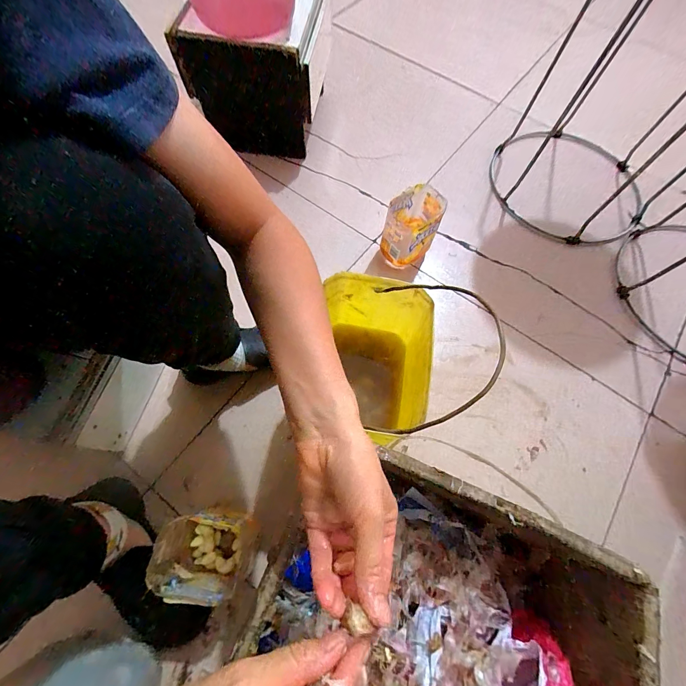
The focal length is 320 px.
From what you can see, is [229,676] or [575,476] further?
[575,476]

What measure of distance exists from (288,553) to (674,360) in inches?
30.79

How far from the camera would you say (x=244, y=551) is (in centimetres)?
45.6

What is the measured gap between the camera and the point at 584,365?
2.009 ft

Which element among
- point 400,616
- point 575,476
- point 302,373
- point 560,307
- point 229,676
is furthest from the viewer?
point 560,307

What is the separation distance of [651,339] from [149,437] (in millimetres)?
945

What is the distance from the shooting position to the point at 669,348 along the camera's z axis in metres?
0.637

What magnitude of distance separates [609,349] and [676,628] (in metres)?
0.450

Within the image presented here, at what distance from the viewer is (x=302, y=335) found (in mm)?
263

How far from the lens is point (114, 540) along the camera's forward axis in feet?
1.272

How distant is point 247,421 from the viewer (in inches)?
21.47

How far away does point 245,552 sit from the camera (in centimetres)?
45.5

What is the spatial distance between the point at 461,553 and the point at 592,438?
36.2cm

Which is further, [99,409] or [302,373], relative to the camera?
[99,409]

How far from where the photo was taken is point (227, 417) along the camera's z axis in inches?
21.49

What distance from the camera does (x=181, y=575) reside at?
0.407 m

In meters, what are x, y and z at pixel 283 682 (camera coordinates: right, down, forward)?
(-0.030, 0.169, 0.162)

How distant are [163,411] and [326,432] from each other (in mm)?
434

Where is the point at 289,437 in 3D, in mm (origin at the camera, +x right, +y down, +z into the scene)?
(-89, 156, 536)

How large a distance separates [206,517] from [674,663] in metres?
0.745

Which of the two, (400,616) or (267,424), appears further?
(267,424)

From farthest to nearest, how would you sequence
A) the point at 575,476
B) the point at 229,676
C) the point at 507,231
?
the point at 507,231, the point at 575,476, the point at 229,676

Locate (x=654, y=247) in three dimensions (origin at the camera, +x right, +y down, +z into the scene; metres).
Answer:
(0.710, -0.216, 0.738)
